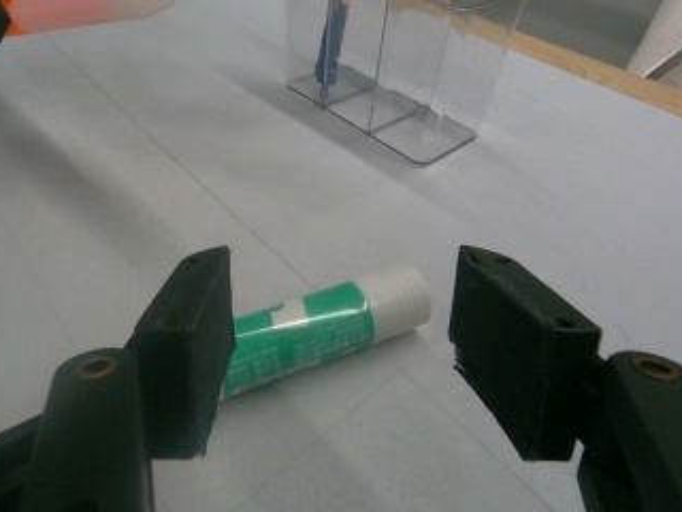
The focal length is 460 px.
The spot at pixel (356, 84) is more remote from the camera than the spot at pixel (518, 461) by 11.4cm.
The vector from the spot at pixel (312, 97) to the spot at pixel (177, 193) has a length of 12.3cm.
The spot at pixel (3, 419) is at a depth of 14.9cm.
